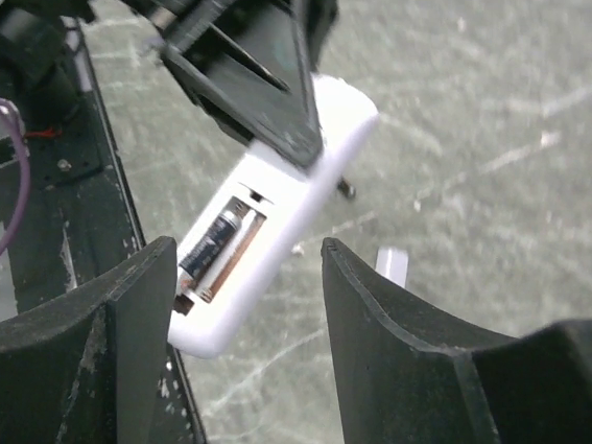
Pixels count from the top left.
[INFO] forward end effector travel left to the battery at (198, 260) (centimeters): 2.1
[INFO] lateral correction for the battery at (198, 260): left
